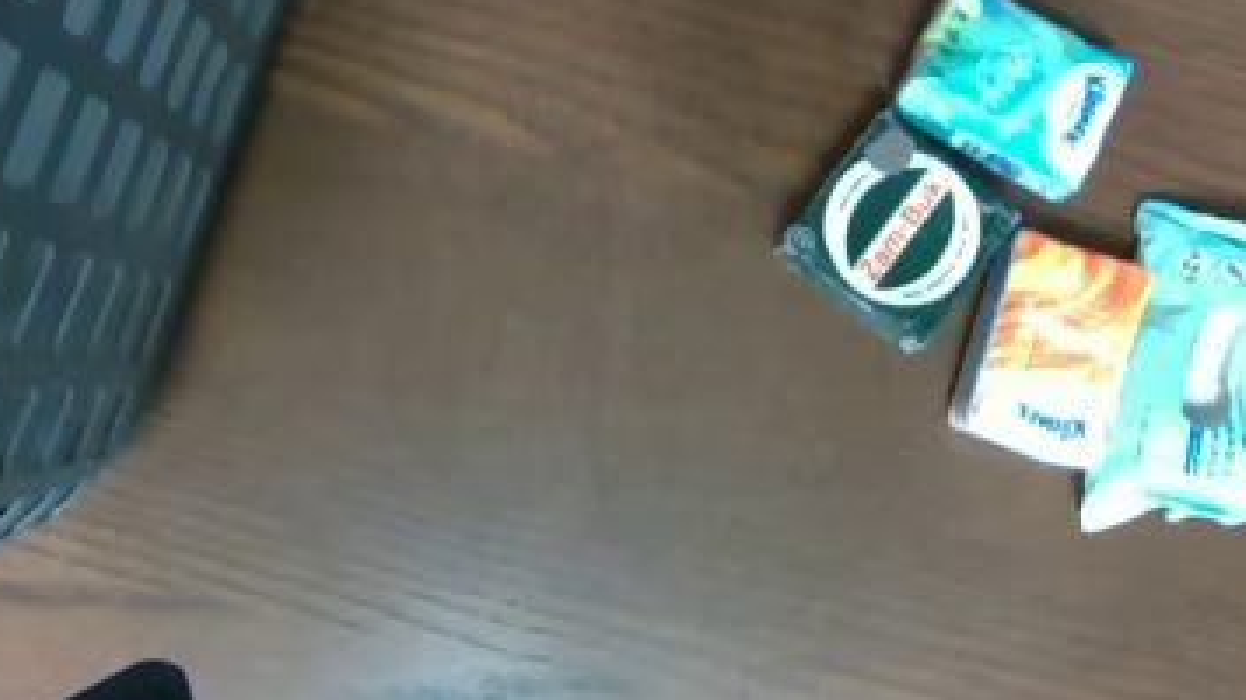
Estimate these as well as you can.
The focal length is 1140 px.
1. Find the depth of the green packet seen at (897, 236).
The depth is 40.0 centimetres.
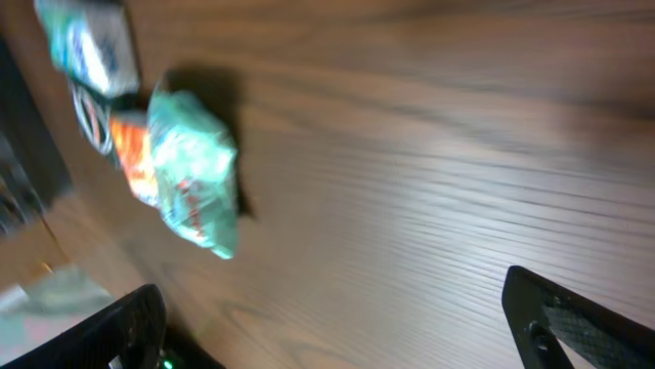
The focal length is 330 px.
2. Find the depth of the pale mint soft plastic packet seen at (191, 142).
The depth is 19.4 centimetres.
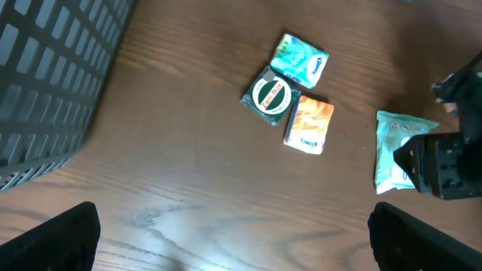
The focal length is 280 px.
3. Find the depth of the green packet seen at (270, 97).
The depth is 40.0 centimetres.
